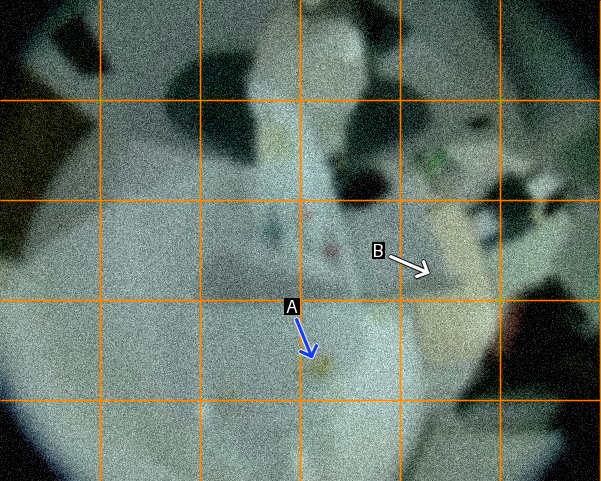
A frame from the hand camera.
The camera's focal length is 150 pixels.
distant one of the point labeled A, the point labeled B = the point labeled B
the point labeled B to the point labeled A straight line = 23.0 in
